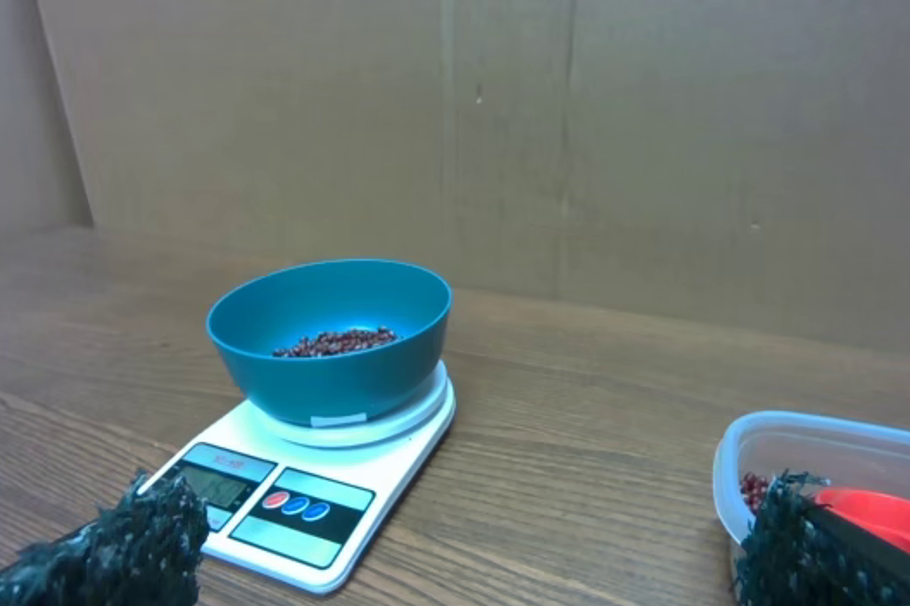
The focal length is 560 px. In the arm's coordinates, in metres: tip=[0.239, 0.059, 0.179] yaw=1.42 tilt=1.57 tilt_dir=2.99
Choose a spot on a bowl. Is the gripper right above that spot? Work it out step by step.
Bowl: at (328, 296)
Spot straight below the gripper: below the image
Error right in the image: about -0.130 m
Error up in the image: about 0.359 m
Image right, in the arm's axes = (cos(yaw), sin(yaw)) = (cos(1.42), sin(1.42)) = (0.150, 0.989)
Image up, in the arm's axes = (-sin(yaw), cos(yaw)) = (-0.989, 0.150)
Move = error right * image right + error up * image up = -0.130 * (0.150, 0.989) + 0.359 * (-0.989, 0.150) = (-0.375, -0.075) m
Goal = tip + move = (0.239, 0.059) + (-0.375, -0.075) = (-0.136, -0.016) m
Distance to move = sqrt((-0.375)^2 + (-0.075)^2) = 0.382 m
Lined up (within 0.02 m)? 0.382 >= 0.02, so no
